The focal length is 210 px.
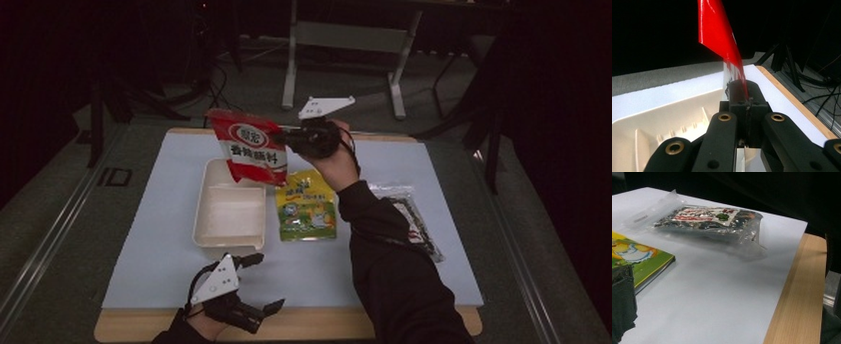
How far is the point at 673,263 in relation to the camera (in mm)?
303

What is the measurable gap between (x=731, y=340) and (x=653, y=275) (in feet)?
0.422

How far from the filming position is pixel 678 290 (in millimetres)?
252

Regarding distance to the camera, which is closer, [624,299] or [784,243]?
[624,299]

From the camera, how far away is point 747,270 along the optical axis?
30.8 centimetres

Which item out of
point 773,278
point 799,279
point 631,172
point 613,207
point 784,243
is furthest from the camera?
point 631,172

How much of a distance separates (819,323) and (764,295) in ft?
0.260

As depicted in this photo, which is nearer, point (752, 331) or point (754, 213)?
point (752, 331)

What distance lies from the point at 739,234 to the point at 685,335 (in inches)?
7.81

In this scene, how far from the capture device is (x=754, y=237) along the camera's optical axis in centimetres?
36.8

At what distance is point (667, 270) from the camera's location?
0.935 feet

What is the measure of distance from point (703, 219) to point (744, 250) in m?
0.096

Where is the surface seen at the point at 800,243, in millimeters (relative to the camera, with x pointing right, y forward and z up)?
(162, 458, 31)

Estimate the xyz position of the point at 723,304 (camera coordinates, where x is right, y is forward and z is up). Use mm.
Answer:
(-4, 242, -56)

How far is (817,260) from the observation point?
16.05 inches

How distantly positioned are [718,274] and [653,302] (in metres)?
0.100

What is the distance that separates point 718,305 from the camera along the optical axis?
9.41 inches

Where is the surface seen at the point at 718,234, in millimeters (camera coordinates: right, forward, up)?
(-13, 350, 39)

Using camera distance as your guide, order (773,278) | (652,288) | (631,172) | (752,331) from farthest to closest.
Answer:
(631,172) → (773,278) → (652,288) → (752,331)

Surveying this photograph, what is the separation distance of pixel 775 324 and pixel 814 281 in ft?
0.427

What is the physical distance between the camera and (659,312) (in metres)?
0.219

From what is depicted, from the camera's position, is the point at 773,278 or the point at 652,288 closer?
the point at 652,288

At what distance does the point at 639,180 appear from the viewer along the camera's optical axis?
4.334 feet
